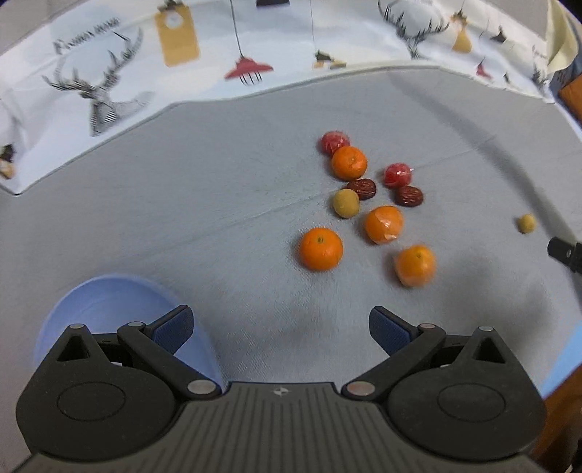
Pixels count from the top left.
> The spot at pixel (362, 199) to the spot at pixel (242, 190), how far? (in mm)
About 123mm.
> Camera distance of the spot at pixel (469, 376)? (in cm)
5.5cm or so.
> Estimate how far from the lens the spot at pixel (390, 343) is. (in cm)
It's roughly 10.9cm from the lens.
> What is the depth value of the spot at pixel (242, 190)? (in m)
I'd estimate 0.270m.
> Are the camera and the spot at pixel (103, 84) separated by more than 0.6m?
no
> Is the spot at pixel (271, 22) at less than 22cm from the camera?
no
